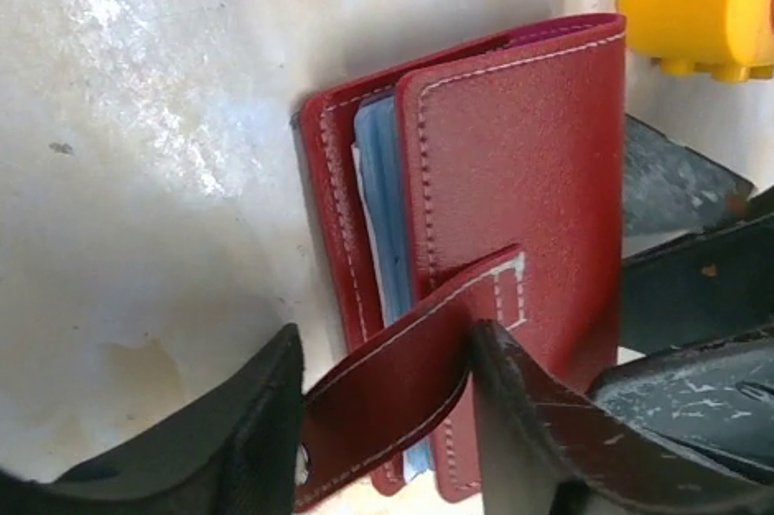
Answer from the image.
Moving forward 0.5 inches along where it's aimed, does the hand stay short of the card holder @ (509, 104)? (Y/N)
Y.
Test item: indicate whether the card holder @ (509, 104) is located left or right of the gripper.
Right.
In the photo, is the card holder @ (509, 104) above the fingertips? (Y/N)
Y.
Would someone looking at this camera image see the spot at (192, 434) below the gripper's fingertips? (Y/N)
Y.
